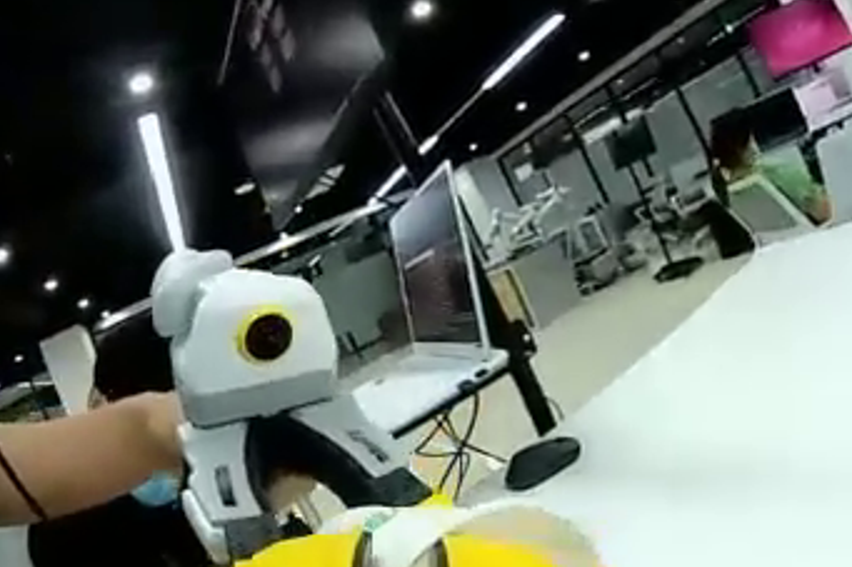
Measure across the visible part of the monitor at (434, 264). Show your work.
True size ≈ 23.1 cm
Edges: (418, 187), (452, 343)
Size in pixels = √((452 - 418)² + (343 - 187)²) = 160 px
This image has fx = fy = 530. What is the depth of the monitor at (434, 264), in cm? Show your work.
Depth = focal length × true size / size in pixels = 530 × 23.1 / 160 = 76.5 cm
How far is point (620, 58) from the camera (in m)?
5.063
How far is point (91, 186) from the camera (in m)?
3.283
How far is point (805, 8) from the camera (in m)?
1.882
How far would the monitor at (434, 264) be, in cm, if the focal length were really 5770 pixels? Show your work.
Depth = focal length × true size / size in pixels = 5770 × 23.1 / 160 = 833.0 cm
